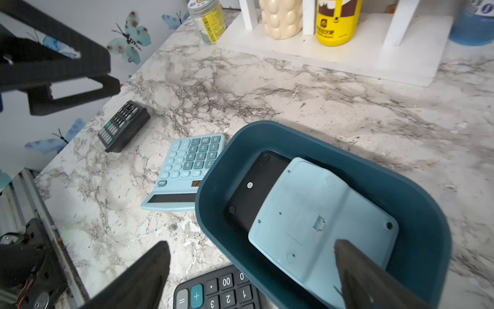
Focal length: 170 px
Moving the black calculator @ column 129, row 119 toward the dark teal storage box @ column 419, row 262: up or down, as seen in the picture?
down
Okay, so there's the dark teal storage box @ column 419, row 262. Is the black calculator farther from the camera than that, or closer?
farther
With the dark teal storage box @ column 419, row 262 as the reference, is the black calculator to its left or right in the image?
left
